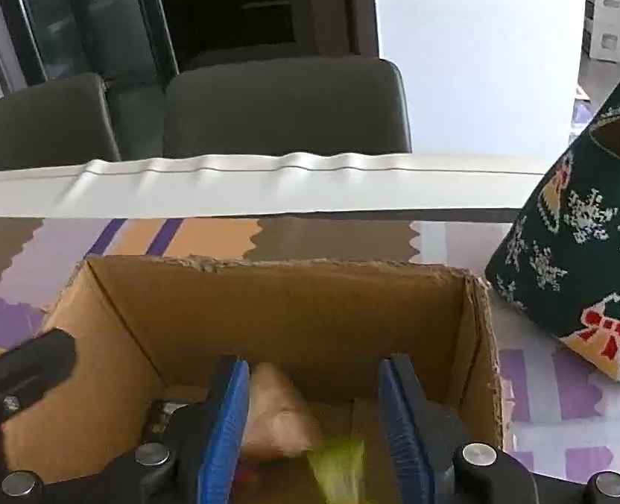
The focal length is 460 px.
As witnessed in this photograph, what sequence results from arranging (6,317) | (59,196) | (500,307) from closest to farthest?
(500,307)
(6,317)
(59,196)

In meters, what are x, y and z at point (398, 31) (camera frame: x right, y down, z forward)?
(0.247, -0.615, 1.165)

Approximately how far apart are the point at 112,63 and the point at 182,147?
1191mm

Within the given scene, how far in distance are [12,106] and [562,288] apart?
101.7 cm

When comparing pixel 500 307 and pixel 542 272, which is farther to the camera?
pixel 500 307

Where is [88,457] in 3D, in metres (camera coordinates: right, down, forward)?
(-0.144, 0.134, 0.252)

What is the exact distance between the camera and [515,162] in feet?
1.825

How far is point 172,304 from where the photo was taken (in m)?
0.278

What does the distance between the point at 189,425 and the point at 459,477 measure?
0.174 feet

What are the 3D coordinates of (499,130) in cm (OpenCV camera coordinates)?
(59.0, -37.5, 131.0)

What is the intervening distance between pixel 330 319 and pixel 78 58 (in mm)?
1804

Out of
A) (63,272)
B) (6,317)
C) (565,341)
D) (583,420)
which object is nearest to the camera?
(583,420)

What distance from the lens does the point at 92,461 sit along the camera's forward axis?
0.255 m

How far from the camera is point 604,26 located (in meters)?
2.491

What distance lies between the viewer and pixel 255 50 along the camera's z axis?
306.0cm

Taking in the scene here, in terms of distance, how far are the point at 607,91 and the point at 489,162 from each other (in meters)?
2.527

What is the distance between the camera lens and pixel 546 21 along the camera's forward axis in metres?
1.039

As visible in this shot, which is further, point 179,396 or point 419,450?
point 179,396

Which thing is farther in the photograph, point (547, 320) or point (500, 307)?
point (500, 307)

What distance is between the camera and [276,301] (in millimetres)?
257

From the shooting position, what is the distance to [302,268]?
0.239 metres

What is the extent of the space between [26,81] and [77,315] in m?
1.911

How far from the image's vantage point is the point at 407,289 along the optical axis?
0.234m
